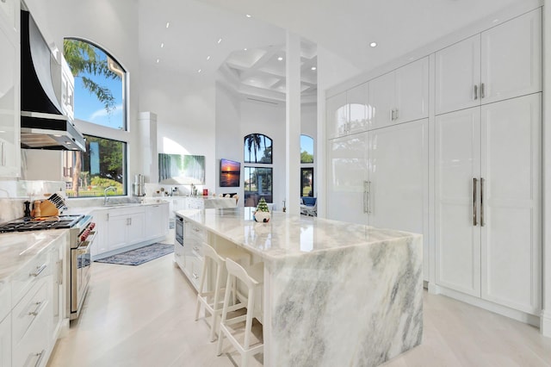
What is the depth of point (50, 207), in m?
2.98
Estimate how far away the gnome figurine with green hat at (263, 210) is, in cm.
262.3
